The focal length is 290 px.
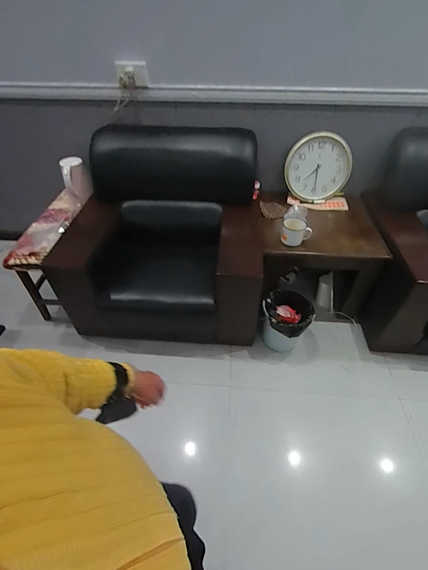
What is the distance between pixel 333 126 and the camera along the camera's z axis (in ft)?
5.011

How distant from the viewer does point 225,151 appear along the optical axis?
1560mm

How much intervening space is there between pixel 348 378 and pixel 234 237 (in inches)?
36.69

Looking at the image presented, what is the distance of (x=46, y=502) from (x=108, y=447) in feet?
0.279

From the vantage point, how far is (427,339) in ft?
4.563

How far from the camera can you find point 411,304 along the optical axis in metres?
1.280

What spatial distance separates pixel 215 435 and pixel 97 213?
1.222 meters

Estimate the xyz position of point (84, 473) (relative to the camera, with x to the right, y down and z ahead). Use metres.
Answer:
(-0.097, 0.142, 0.220)

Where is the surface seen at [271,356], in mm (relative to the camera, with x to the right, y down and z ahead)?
(298, 368, 1506)

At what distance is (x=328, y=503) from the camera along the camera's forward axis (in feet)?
3.673

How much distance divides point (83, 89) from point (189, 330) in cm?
127.6

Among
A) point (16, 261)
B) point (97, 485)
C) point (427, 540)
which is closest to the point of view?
point (97, 485)

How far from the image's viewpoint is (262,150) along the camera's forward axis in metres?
1.568

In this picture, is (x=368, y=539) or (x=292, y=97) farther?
(x=292, y=97)

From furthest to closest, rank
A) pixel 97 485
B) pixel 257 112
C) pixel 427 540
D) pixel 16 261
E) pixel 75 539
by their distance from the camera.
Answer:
pixel 257 112 > pixel 16 261 > pixel 427 540 > pixel 97 485 > pixel 75 539

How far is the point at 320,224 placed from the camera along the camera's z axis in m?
1.632

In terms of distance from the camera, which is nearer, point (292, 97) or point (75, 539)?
point (75, 539)

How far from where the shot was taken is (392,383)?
1.405 meters

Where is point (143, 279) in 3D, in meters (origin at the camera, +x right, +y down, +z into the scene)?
(-0.413, -0.031, 1.716)

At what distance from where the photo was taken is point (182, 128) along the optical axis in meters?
1.487

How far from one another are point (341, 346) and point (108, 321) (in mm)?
1201

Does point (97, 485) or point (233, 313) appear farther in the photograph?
point (233, 313)

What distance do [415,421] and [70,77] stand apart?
2.219 metres
